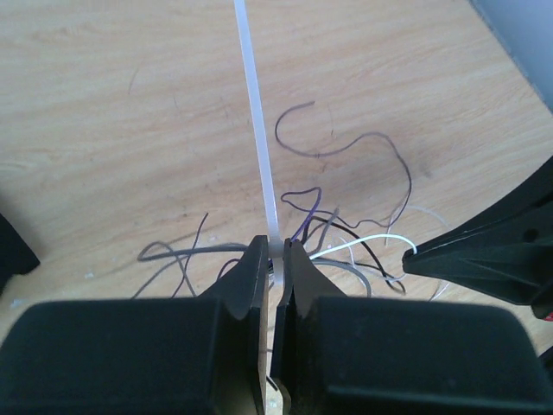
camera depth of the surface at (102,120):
407 mm
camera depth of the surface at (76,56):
427 mm
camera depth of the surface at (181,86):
446 mm
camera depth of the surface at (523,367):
30 mm
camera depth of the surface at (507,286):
224 mm
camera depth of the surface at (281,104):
470 mm
